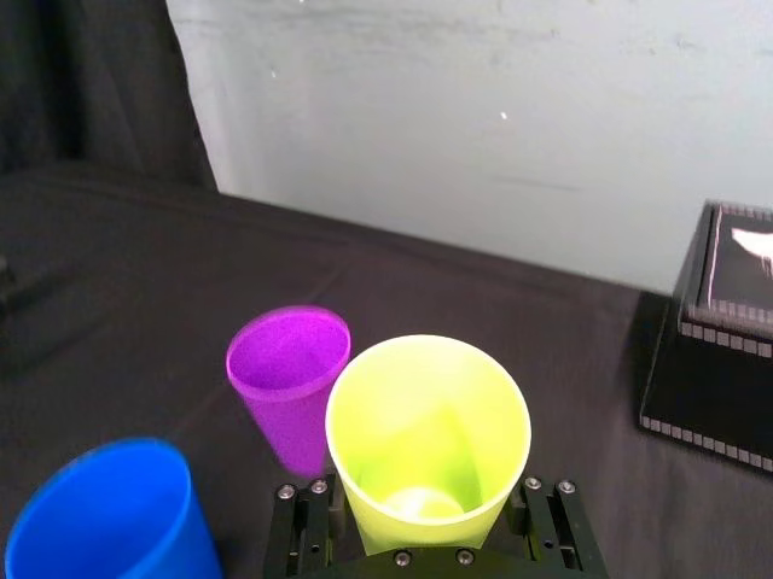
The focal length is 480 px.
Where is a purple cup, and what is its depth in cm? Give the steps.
Location: (285, 358)
Edges: (268, 440), (298, 307)
Size in the image = √((298 − 268)² + (440 − 307)²) = 136 px
Actual size ≈ 7.5 cm
Depth = focal length × actual size ÷ size in the image = 480 × 7.5 ÷ 136 = 26.5 cm
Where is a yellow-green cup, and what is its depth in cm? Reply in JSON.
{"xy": [428, 425], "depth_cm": 17.5}
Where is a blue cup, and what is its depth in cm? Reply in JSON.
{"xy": [116, 513], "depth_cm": 21.5}
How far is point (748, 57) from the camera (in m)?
0.469
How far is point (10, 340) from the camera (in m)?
0.392
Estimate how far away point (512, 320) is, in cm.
37.2
